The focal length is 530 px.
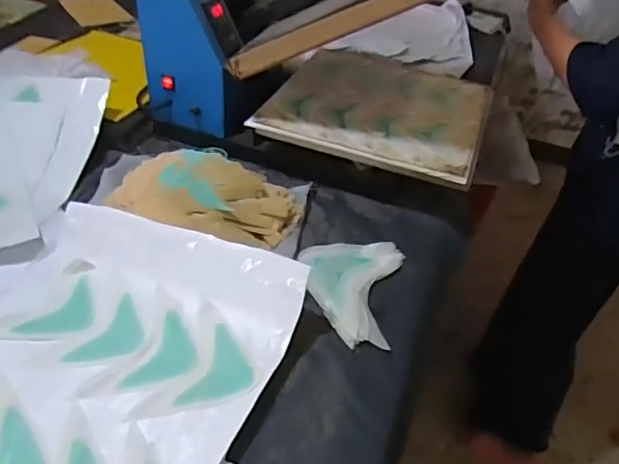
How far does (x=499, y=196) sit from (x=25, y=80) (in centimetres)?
153.4

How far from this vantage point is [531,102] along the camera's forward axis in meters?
2.56

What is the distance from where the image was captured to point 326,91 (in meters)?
1.02

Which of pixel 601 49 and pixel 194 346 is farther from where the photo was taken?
pixel 601 49

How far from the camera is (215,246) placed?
72.8 cm

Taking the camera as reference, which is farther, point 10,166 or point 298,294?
point 10,166

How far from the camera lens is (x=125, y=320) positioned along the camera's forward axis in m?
0.71

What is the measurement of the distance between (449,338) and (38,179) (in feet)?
5.23

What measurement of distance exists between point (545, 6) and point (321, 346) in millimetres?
777

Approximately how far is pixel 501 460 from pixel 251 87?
109.8 cm

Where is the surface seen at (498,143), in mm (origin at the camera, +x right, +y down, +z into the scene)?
(567, -267, 1589)

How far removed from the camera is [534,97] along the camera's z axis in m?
2.53

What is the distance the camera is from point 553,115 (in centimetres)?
252.7

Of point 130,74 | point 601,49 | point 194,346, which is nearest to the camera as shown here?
point 194,346

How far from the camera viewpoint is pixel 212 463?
1.888 ft

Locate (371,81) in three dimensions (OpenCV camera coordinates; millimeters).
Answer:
(124, -301, 1060)

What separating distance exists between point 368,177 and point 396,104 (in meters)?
0.15

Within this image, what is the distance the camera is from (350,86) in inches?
40.83

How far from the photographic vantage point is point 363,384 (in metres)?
0.68

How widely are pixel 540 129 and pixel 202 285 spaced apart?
235.7cm

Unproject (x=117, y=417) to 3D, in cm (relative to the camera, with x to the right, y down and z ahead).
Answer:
(-22.1, 21.5, 61.3)

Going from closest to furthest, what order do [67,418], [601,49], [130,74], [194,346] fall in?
[67,418], [194,346], [601,49], [130,74]
